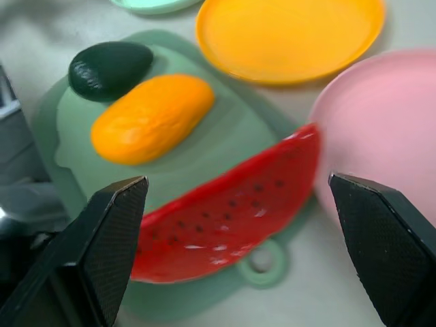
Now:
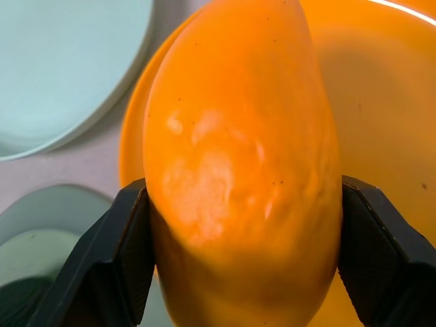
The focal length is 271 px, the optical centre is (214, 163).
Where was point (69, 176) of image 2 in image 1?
[155, 26]
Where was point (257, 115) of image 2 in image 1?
out of view
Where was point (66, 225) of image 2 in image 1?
[147, 44]
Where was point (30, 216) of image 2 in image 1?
[129, 40]
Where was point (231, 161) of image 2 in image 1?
out of view
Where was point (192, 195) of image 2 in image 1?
out of view
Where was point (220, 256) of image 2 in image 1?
out of view
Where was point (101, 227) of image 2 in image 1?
on the gripper
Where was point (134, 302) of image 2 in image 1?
on the gripper
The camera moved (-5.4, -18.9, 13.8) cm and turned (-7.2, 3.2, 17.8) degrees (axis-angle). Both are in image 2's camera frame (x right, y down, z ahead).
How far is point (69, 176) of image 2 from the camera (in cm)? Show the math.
Match in image 1: (155, 26)
Lens distortion: small
With the camera's turn undone = (155, 26) rotated by (7.2, -3.2, -17.8) degrees = (86, 8)
Shift in y = 8 - 176 = -168 px
Pixels from centre = 8 - 163 = -155 px
Depth = (focal length · move down - pixels from centre · move ahead) / shift = (271 · (-18.9) - (-155) · 13.8) / (-168) = (-5121.9 - (-2139)) / (-168) = -2982.9 / (-168) = 17.8 cm
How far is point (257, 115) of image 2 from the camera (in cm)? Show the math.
Match in image 1: out of view, so can't triangulate
Depth by eye ≈ 6.1 cm
